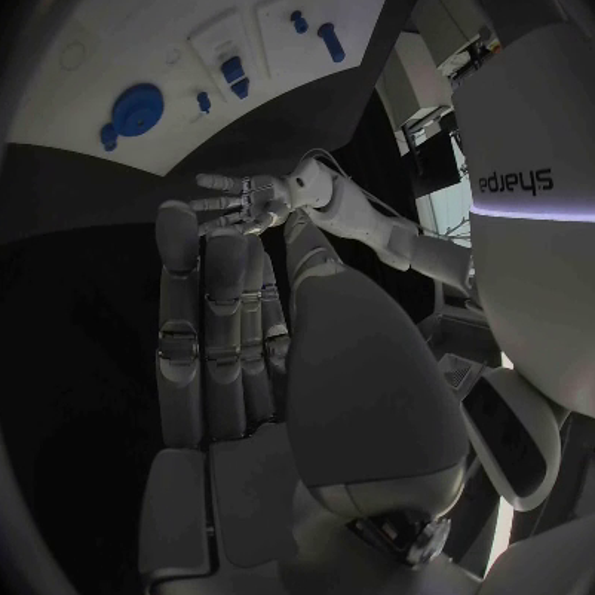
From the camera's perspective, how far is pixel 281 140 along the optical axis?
1.407ft

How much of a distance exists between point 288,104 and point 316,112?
9.8 cm

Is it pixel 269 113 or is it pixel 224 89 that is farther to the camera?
pixel 269 113

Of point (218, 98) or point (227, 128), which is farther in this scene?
point (227, 128)

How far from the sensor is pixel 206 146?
298 mm

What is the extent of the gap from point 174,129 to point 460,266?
23.61 inches

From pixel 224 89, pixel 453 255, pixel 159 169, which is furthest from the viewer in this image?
pixel 453 255

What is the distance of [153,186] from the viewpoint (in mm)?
297

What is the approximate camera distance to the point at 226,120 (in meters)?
0.264

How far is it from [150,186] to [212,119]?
159 mm

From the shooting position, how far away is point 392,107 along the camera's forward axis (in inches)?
47.94

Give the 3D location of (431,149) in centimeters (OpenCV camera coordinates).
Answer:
(112.6, -103.5, 128.7)

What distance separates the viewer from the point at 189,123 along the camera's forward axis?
221 millimetres

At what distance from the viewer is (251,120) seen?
11.83 inches

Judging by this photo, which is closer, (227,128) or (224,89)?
(224,89)

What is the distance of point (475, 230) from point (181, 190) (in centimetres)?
55.8

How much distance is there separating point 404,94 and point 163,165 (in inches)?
63.80

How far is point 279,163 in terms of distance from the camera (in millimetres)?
564

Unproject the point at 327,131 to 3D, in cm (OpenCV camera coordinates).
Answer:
(7.8, -37.7, 48.5)

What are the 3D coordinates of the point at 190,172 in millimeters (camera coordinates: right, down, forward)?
(-218, -201, 343)

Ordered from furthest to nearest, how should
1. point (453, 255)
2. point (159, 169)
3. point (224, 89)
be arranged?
point (453, 255)
point (159, 169)
point (224, 89)

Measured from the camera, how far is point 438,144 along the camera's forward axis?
1199 mm

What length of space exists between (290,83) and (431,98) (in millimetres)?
1482
